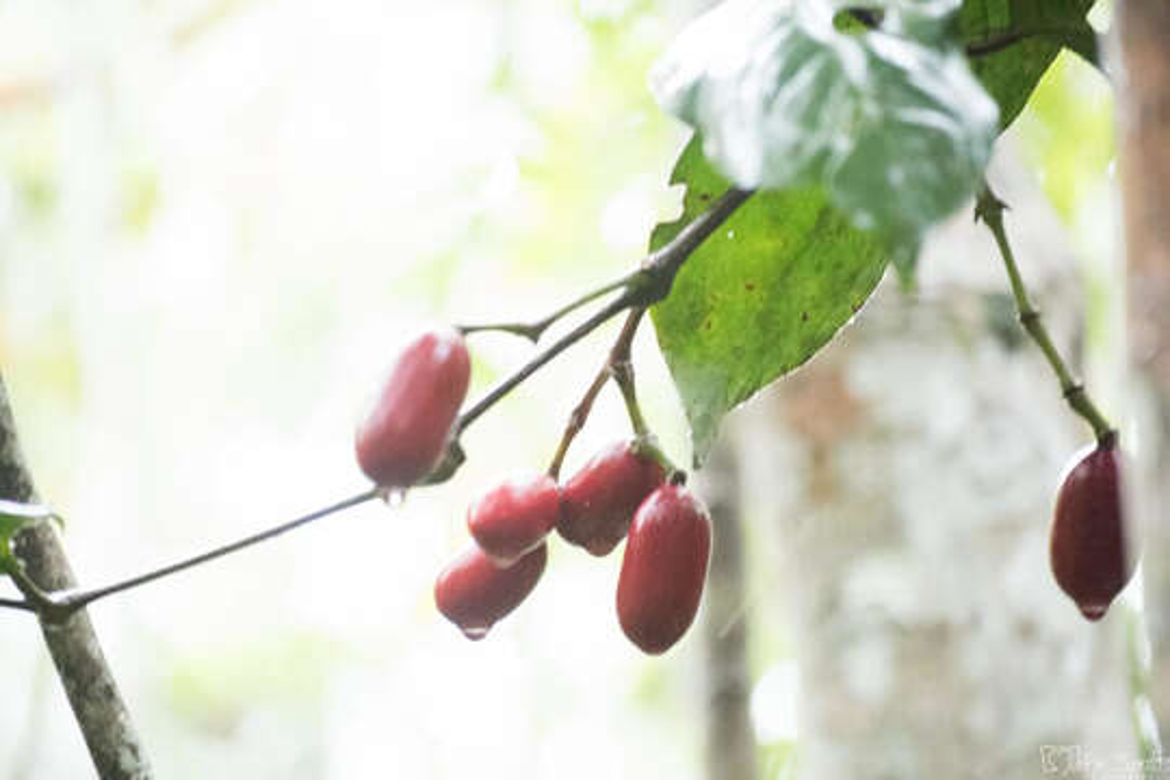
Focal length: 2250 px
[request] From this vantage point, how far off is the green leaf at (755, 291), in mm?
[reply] 244
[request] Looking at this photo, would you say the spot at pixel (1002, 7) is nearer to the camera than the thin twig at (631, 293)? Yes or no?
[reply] no
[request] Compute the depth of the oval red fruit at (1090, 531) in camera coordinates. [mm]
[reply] 224
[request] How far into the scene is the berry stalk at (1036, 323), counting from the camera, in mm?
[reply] 233
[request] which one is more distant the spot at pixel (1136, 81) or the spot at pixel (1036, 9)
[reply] spot at pixel (1036, 9)
